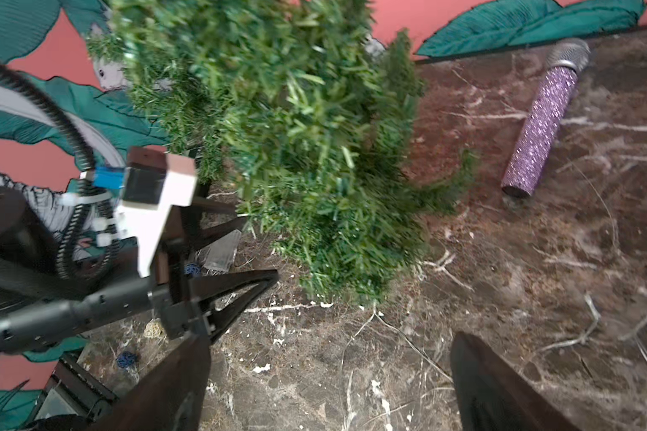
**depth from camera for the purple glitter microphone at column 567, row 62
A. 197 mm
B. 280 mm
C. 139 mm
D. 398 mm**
D

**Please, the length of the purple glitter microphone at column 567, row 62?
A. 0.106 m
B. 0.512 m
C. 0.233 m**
C

